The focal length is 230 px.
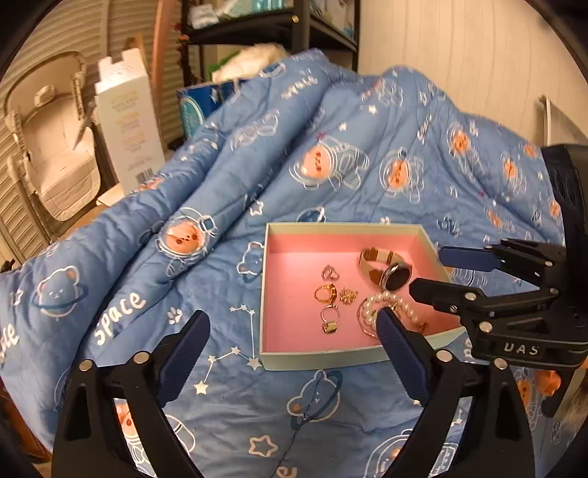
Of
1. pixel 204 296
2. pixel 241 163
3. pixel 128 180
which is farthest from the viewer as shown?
pixel 128 180

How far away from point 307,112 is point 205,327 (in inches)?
12.75

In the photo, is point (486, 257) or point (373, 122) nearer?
point (486, 257)

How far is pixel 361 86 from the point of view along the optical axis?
0.329 metres

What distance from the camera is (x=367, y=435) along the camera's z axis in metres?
0.133

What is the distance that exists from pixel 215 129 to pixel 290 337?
0.332m

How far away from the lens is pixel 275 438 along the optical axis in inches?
5.19

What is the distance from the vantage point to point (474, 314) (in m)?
0.088

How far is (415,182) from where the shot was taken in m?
0.337

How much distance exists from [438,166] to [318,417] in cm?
45.1

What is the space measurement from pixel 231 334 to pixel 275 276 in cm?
8.6

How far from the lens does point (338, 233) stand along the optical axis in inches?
10.33

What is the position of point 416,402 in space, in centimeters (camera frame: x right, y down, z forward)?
(11.5, 14.4, 15.0)

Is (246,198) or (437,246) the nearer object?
(246,198)

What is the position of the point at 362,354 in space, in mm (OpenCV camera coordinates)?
(55, 84, 158)

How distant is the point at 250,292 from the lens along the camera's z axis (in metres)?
0.237

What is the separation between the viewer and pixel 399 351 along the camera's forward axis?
0.076 m

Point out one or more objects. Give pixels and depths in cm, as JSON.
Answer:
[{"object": "shallow pink-lined cardboard box", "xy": [312, 359], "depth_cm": 15.6}, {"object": "blue astronaut-bear quilt", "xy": [220, 183], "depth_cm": 25.1}]
